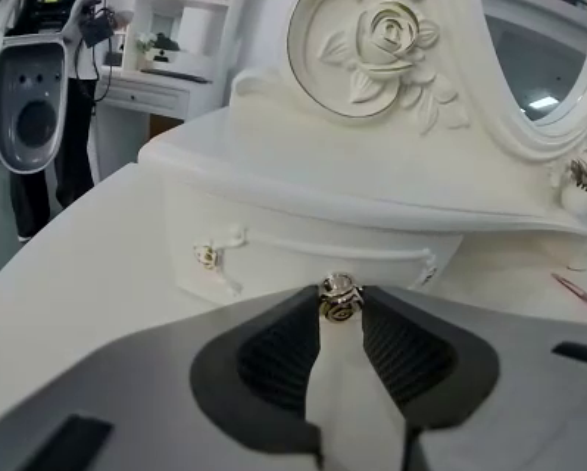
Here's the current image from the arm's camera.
**Distance to pixel (243,84) exceeds distance to the drawer seen at (305,243) by how much, in inches? Don't use digits.**
two inches

**how far away is pixel (252,71) from the camera in this shot
Use inches. Don't use digits.**
six inches

**What's the camera's distance to pixel (484,140), in inches? Don't use digits.**
seven inches

**how far away is pixel (361,208) from the camera in this shot
Use inches. Don't use digits.**
four inches

**Which is farther from the spot the photo was taken from, pixel (250,77) or pixel (212,127)?**
pixel (250,77)

